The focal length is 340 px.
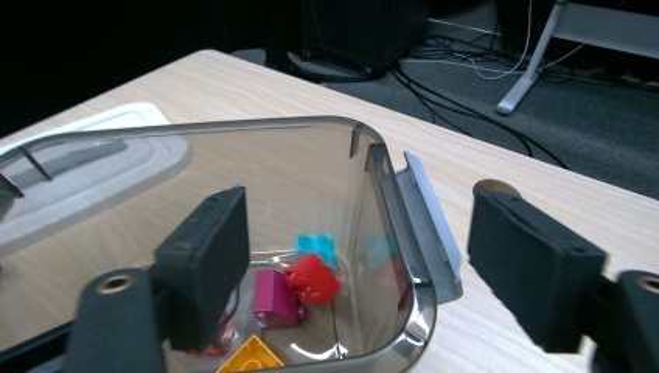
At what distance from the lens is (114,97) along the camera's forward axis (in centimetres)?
49.9

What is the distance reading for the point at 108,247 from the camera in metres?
0.268

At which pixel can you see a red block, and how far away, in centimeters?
(311, 280), 24.6 centimeters

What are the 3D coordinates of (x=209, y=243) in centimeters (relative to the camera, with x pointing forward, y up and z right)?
(6.8, -1.1, -2.4)

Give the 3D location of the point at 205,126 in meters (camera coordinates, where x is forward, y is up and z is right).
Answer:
(0.230, 0.041, -0.083)

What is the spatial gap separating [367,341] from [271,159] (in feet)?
0.472

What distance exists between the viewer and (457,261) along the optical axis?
0.153 m

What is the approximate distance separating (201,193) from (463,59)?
6.806ft

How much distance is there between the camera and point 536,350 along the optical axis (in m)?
0.244

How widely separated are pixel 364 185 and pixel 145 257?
208mm

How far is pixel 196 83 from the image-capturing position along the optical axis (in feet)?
1.739

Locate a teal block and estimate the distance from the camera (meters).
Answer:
(317,247), 0.280 meters

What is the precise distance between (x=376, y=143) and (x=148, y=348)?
180 millimetres

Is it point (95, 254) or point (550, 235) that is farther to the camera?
point (95, 254)

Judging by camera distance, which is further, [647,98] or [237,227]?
[647,98]

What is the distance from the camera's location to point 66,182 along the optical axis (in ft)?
0.743

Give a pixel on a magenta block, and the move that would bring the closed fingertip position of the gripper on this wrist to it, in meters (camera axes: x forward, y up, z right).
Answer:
(275, 300), offset (0.124, -0.071, -0.046)

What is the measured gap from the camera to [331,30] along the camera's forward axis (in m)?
1.742

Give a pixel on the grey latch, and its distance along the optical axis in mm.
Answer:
[426, 223], 176 mm

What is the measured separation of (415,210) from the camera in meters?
0.185
